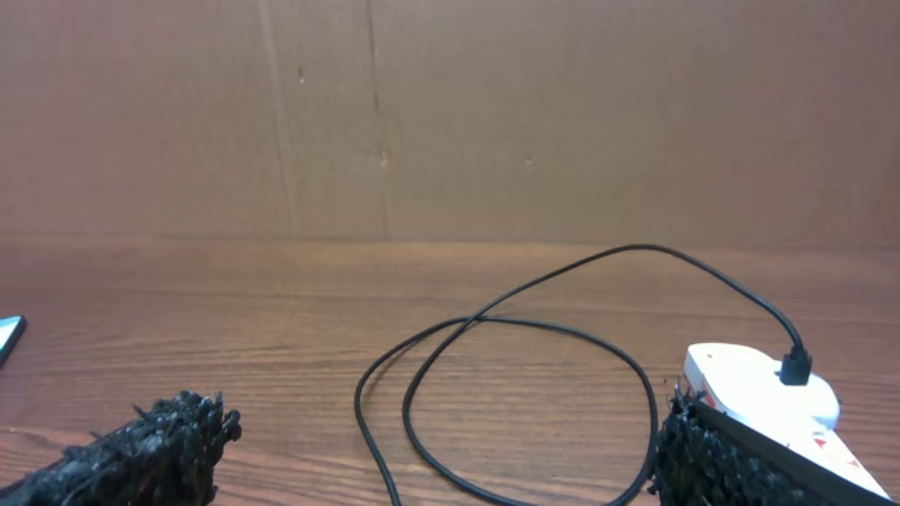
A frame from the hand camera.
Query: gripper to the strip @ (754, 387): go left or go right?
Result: Right.
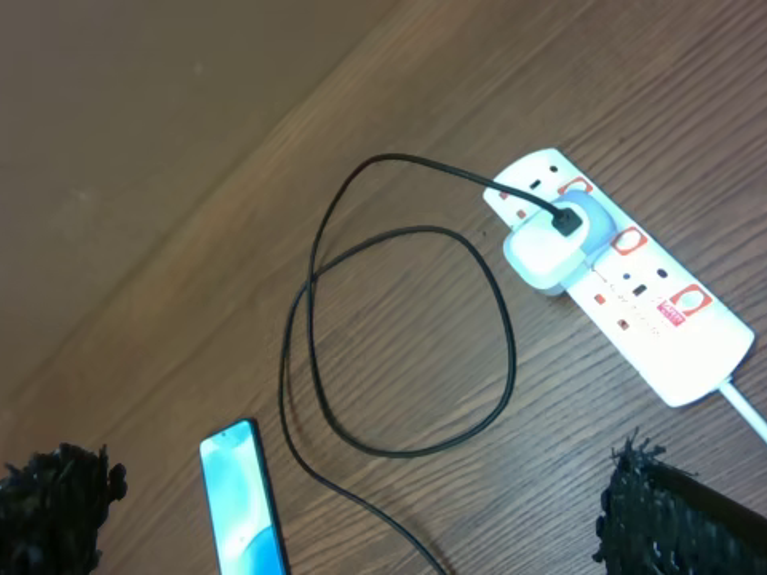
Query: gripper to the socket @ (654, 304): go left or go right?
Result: Right.
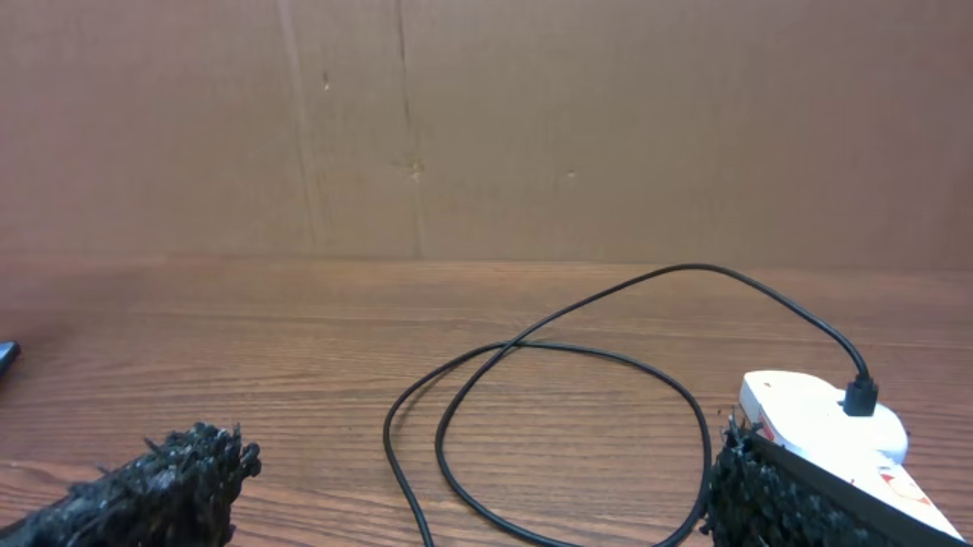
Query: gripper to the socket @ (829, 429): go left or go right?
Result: Right.
